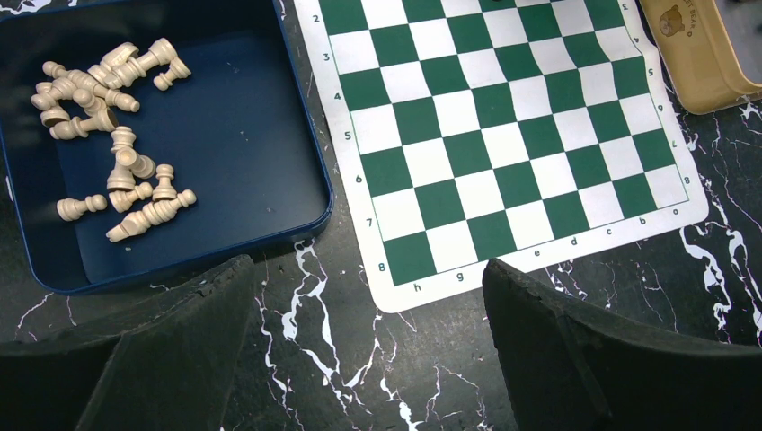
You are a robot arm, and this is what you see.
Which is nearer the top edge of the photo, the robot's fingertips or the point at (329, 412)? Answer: The robot's fingertips
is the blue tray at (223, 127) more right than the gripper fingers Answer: No
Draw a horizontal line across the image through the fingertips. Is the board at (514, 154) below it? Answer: No
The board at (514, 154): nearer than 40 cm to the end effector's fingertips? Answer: Yes
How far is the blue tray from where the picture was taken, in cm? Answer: 31.0 cm
